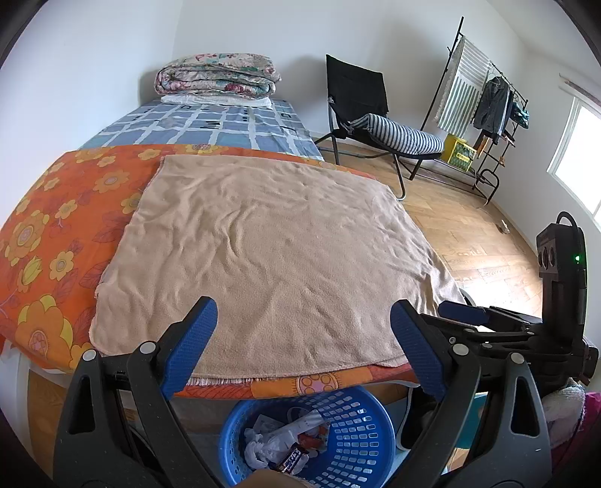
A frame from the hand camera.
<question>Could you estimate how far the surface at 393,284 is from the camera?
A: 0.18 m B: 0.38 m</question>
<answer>B</answer>
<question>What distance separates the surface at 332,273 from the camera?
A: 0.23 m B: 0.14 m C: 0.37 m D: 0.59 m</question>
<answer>C</answer>
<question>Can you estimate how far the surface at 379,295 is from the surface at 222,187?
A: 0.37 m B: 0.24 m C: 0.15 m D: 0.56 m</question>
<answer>A</answer>
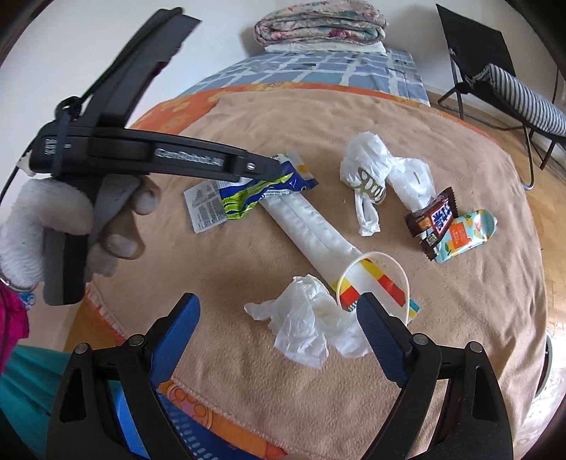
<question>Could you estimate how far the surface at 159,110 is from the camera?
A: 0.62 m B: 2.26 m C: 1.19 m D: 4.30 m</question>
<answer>A</answer>
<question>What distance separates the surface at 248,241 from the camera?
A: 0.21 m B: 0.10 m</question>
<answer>A</answer>
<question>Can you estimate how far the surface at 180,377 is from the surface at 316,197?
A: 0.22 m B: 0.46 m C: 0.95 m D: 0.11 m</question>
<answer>A</answer>
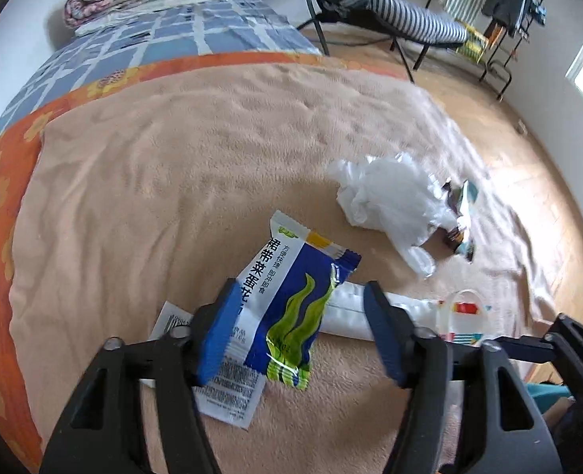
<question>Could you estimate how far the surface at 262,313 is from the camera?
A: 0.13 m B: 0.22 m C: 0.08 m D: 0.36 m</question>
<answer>A</answer>
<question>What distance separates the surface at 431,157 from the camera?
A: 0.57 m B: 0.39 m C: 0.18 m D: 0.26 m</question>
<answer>D</answer>
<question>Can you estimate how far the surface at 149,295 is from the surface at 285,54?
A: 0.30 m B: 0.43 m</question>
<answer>B</answer>
